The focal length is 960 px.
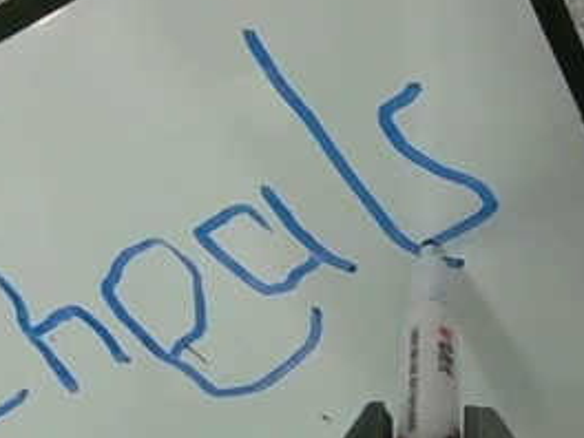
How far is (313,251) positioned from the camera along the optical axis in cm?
20.7

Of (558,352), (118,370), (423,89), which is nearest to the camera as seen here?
(423,89)

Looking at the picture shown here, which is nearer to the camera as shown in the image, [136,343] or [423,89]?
[423,89]

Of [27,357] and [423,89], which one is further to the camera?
[27,357]

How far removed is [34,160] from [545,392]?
0.122 metres

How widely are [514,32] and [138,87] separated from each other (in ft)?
0.240

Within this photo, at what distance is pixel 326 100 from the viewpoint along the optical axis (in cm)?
19.0

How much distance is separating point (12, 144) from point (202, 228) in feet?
0.134

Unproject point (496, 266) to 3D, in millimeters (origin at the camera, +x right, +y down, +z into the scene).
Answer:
(44, 10, 202)

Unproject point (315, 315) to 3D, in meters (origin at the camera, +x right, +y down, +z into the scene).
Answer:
(0.006, 0.022, 0.214)

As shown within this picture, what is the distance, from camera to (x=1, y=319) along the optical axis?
228mm

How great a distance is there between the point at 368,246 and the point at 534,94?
0.047 metres

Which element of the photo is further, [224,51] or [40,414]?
[40,414]

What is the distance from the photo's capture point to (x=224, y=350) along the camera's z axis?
22.3 cm

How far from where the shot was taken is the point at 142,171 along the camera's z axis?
20.4cm

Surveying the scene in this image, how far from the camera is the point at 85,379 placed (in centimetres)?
23.3

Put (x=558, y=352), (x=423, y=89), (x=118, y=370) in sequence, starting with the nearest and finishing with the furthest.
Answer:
(x=423, y=89), (x=558, y=352), (x=118, y=370)

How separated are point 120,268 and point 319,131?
56 mm

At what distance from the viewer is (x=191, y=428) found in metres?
0.235

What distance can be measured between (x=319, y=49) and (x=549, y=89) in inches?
1.76

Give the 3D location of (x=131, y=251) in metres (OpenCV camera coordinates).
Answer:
(-0.034, 0.007, 0.214)

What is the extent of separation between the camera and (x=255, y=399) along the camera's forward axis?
0.748ft

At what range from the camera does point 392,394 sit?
0.720 ft
